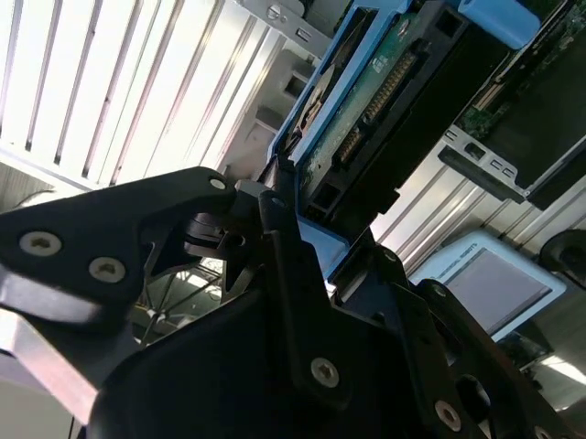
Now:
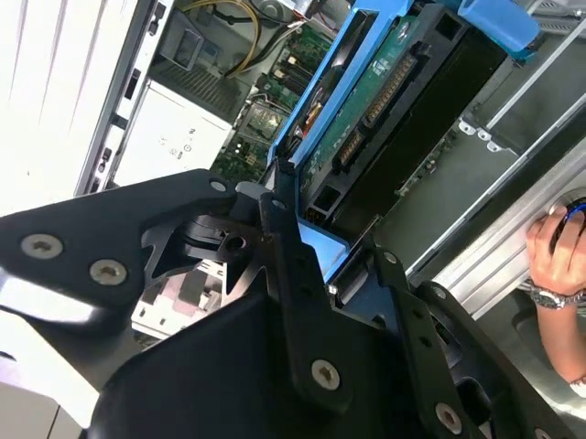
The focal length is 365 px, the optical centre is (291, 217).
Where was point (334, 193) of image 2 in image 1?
moved
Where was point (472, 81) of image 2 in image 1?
moved
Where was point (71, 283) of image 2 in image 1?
on the gripper
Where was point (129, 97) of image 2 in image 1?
out of view
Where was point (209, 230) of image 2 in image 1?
moved
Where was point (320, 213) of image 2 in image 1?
moved
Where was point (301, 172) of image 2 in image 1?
moved
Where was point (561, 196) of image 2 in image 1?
out of view
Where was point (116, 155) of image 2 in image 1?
out of view
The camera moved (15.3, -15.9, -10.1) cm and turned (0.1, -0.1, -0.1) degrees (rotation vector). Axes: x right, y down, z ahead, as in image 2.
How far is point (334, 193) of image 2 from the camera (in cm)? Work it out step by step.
In image 1: it moved, so can't triangulate
Depth by eye ≈ 13.2 cm
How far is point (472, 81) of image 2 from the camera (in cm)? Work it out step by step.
In image 1: it moved, so can't triangulate
Depth by eye ≈ 11.0 cm
